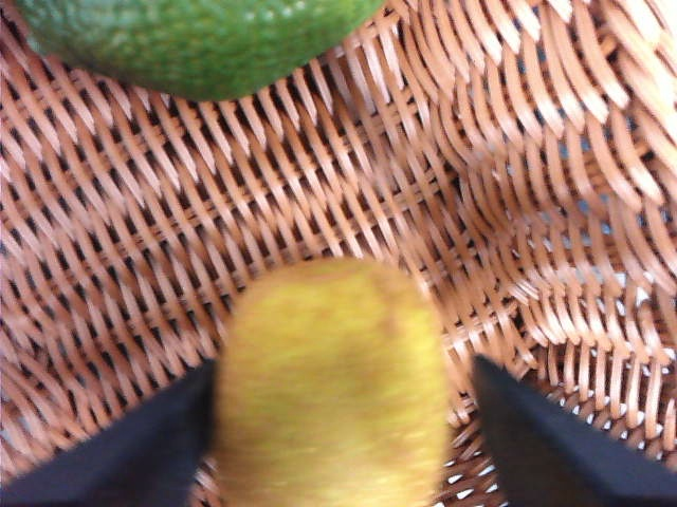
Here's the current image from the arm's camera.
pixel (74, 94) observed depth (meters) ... 0.133
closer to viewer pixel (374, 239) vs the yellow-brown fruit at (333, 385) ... yellow-brown fruit at (333, 385)
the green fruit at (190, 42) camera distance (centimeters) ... 8.8
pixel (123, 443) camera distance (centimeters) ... 8.2
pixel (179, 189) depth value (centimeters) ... 13.7
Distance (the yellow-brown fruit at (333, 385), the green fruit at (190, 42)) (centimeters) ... 6.9
